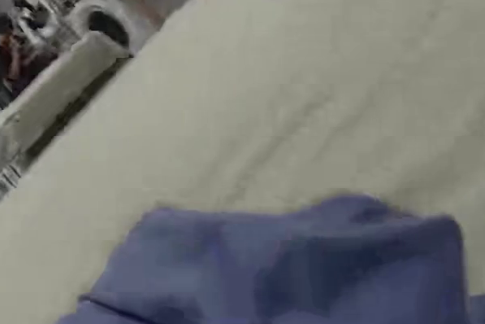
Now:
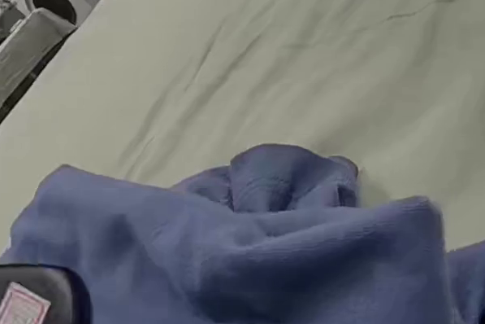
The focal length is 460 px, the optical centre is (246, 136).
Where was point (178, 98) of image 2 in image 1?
[249, 138]
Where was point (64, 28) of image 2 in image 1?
[117, 52]
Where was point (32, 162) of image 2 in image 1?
[92, 183]
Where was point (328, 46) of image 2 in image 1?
[396, 105]
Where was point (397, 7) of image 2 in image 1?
[460, 75]
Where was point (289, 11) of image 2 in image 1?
[358, 67]
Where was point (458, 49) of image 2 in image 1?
out of view
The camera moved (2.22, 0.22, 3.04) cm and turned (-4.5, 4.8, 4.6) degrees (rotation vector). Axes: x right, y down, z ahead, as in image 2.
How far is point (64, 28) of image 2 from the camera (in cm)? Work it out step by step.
Match in image 1: (117, 52)
Lens distortion: too large to triangulate
Estimated depth ≈ 209.1 cm
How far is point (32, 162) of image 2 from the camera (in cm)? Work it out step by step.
Match in image 1: (92, 183)
Lens distortion: too large to triangulate
Estimated depth ≈ 54.8 cm
